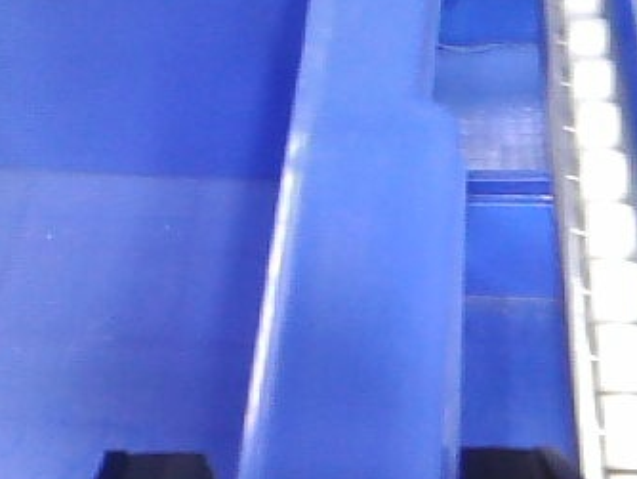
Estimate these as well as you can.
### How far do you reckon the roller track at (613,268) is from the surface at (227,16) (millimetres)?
The estimated distance from the surface at (227,16) to the roller track at (613,268) is 255 millimetres.

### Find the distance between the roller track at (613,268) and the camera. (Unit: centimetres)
The roller track at (613,268) has a depth from the camera of 44.4 centimetres.

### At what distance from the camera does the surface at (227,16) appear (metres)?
The surface at (227,16) appears at a camera distance of 0.264 metres.

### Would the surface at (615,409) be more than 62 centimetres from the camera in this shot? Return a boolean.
False

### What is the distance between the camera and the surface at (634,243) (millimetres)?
The distance from the camera to the surface at (634,243) is 456 millimetres.

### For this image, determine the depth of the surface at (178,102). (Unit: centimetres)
From where the picture was taken, the surface at (178,102) is about 29.7 centimetres away.

